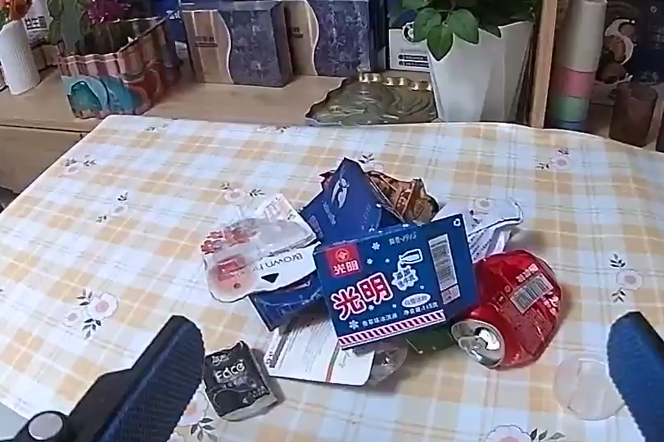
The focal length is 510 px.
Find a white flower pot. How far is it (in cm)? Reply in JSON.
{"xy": [477, 78], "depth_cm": 72.1}
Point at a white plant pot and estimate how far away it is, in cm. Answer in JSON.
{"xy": [13, 42], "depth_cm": 98.9}
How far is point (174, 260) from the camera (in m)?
0.525
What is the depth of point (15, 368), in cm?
37.8
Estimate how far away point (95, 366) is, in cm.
39.8
